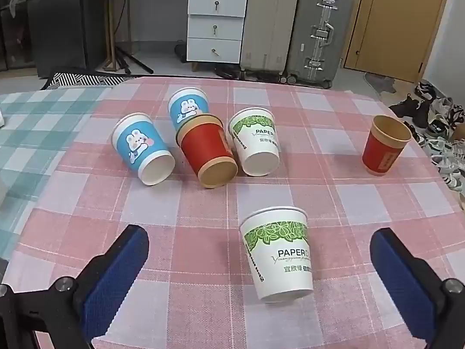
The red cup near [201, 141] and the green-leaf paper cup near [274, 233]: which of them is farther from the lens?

red cup

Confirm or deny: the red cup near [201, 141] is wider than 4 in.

no

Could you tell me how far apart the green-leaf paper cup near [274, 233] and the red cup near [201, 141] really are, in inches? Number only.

6.5

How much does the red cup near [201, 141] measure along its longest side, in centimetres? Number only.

10.3

